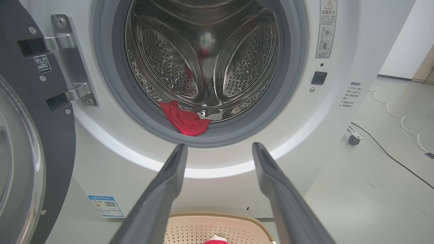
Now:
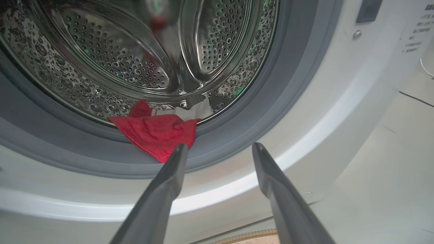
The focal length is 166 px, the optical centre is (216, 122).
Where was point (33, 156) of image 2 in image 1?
[122, 104]
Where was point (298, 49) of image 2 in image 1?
[277, 89]
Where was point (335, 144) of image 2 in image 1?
[298, 160]
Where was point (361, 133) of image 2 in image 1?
[318, 157]
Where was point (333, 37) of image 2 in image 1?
[297, 88]
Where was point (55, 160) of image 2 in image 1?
[131, 110]
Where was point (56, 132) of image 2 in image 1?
[136, 97]
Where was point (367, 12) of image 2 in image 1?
[318, 79]
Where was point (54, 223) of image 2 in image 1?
[106, 151]
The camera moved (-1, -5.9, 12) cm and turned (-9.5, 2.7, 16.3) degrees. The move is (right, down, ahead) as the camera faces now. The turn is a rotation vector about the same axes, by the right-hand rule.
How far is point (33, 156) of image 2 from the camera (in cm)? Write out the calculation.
In image 1: (122, 104)
Lens distortion: too large to triangulate
Depth by eye ≈ 14.6 cm
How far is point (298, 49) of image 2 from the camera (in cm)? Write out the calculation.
In image 1: (277, 89)
Lens distortion: small
With the camera's turn undone = (277, 89) rotated by (9.5, -2.7, -16.3) degrees = (255, 44)
Shift in x = 255 - 298 = -43 px
Pixels from centre = 255 - 216 = 39 px
Depth = (focal length · move right - pixels from centre · move ahead) / shift = (166 · (-1) - 39 · 12) / (-43) = (-166 - 468) / (-43) = -634 / (-43) = 14.7 cm
